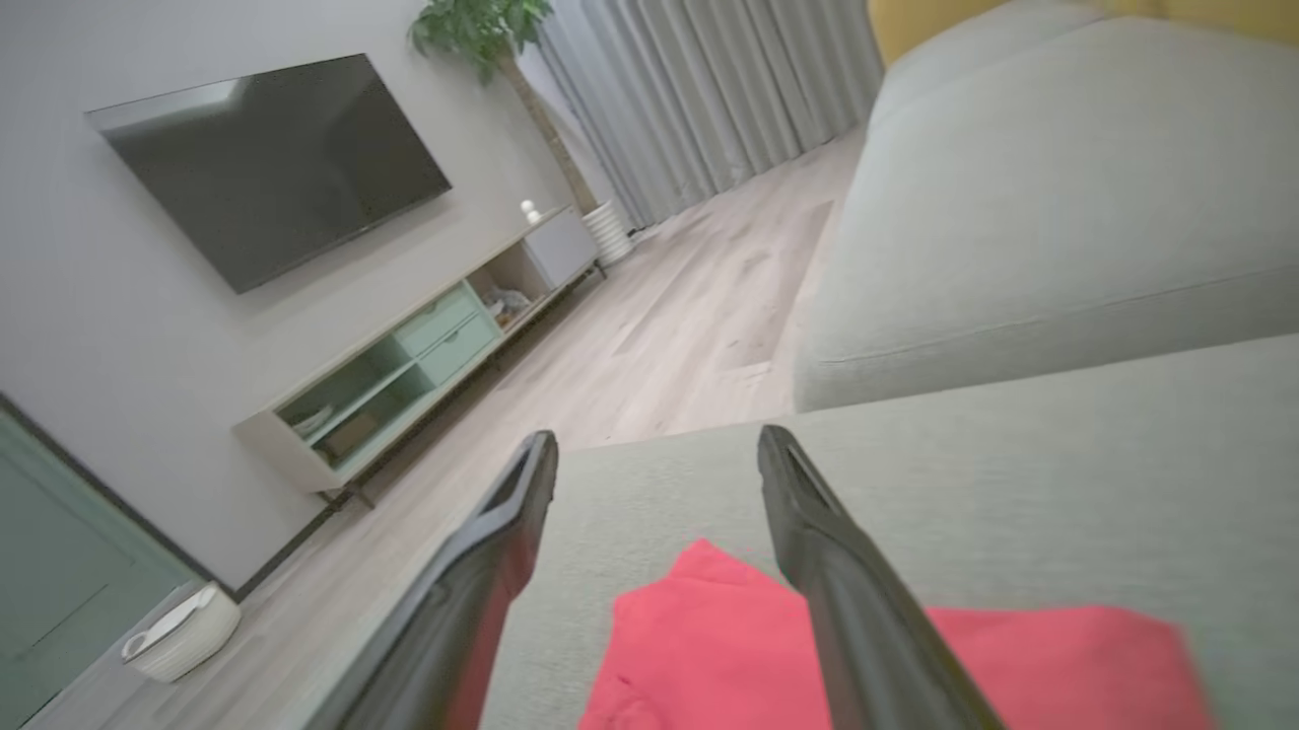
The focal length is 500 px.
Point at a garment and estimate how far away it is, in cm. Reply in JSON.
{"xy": [710, 648], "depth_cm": 19.7}
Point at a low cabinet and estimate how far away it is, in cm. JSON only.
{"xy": [406, 366], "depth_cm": 203.3}
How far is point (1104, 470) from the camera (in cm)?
21.0
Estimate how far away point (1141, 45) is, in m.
0.670
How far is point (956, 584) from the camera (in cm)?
19.9
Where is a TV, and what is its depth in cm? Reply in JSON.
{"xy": [273, 163], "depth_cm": 192.7}
